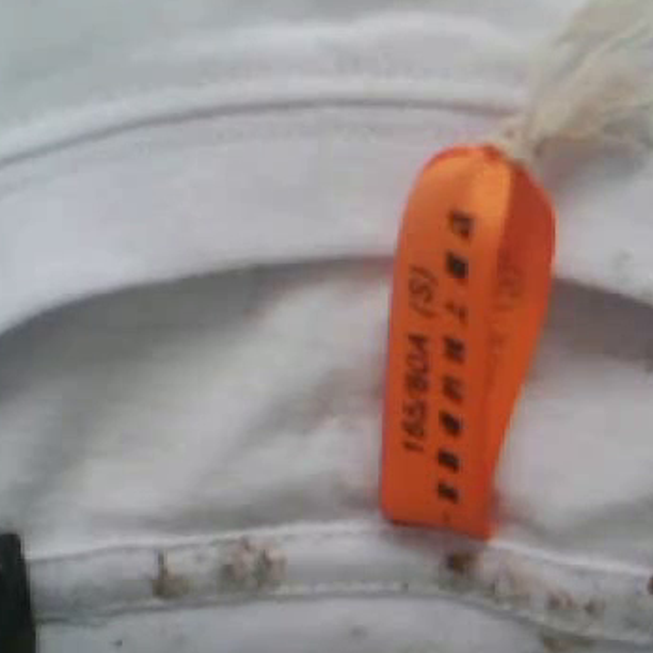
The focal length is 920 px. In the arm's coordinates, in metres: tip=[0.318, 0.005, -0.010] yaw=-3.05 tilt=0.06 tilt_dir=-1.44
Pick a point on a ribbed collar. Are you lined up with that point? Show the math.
Ribbed collar: pixel (354, 606)
Spot straight below the gripper: (402, 583)
Offset right in the picture ≈ -0.007 m
Offset up in the picture ≈ -0.003 m
Picture right, in the arm's axes = (cos(yaw), sin(yaw)) = (cos(-3.05), sin(-3.05)) = (-0.996, -0.091)
Picture up, in the arm's axes = (-sin(yaw), cos(yaw)) = (0.091, -0.996)
Move = offset right · picture right + offset up · picture up = -0.007 · (-0.996, -0.091) + (-0.003) · (0.091, -0.996) = (0.007, 0.004) m
New position = tip + move = (0.318, 0.005) + (0.007, 0.004) = (0.325, 0.009) m
Length of the move = √(0.007² + 0.004²) = 0.008 m
Lined up (within 0.02 m)? 0.008 < 0.02, so yes
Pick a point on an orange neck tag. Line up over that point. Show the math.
Orange neck tag: pixel (467, 345)
Spot straight below the gripper: (402, 583)
Offset right in the picture ≈ 0.006 m
Offset up in the picture ≈ 0.037 m
Picture right, in the arm's axes = (cos(yaw), sin(yaw)) = (cos(-3.05), sin(-3.05)) = (-0.996, -0.091)
Picture up, in the arm's axes = (-sin(yaw), cos(yaw)) = (0.091, -0.996)
Move = offset right · picture right + offset up · picture up = 0.006 · (-0.996, -0.091) + 0.037 · (0.091, -0.996) = (-0.003, -0.037) m
New position = tip + move = (0.318, 0.005) + (-0.003, -0.037) = (0.315, -0.032) m
Length of the move = √((-0.003)² + (-0.037)²) = 0.037 m
Lined up before the move (within 0.02 m)? 0.037 ≥ 0.02, so no
